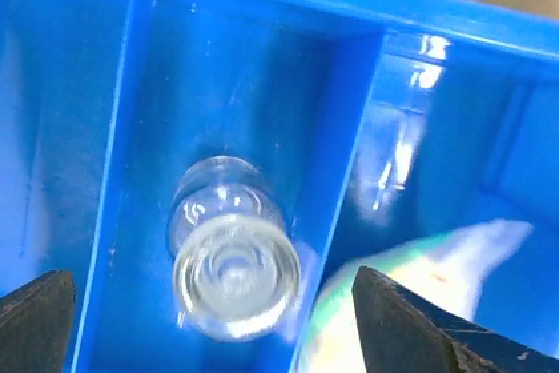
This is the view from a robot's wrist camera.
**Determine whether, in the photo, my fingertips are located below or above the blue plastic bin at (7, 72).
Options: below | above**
below

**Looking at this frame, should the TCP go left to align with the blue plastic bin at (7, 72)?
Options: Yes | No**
Yes

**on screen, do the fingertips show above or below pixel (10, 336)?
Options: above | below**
above

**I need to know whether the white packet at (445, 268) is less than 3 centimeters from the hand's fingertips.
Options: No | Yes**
No

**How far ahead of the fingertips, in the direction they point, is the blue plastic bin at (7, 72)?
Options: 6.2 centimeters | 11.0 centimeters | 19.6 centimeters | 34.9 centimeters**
11.0 centimeters

